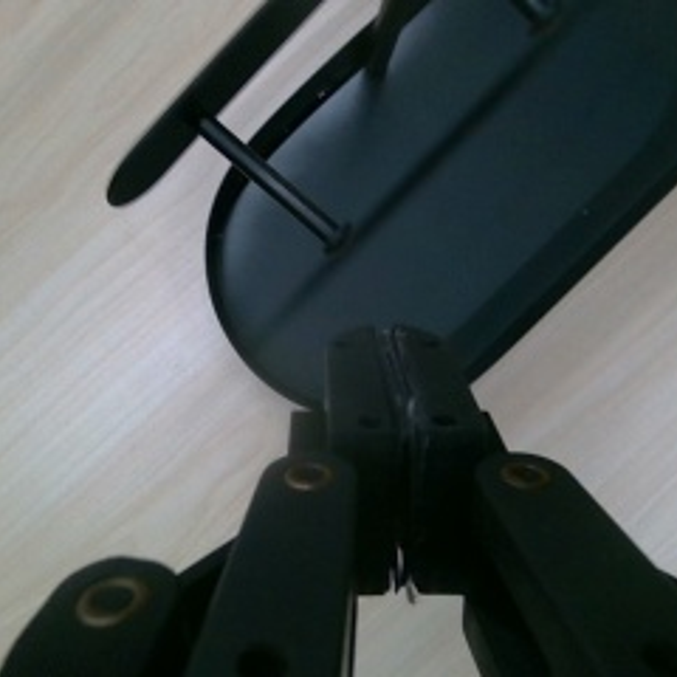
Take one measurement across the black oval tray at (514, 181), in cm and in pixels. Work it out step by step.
Physical span ≈ 15.7 cm
Opposite edges: (362, 42), (585, 269)
Span in the image = sqrt((585 - 362)^2 + (269 - 42)^2) = 318 px
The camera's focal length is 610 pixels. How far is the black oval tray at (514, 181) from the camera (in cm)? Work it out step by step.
Distance from the camera = focal length * physical span / span in the image = 610 * 15.7 / 318 = 30.1 cm
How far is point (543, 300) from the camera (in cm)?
30.9
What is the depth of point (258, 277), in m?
0.307
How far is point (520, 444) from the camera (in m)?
0.313
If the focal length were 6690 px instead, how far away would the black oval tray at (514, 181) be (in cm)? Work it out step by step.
Distance from the camera = focal length * physical span / span in the image = 6690 * 15.7 / 318 = 330.3 cm
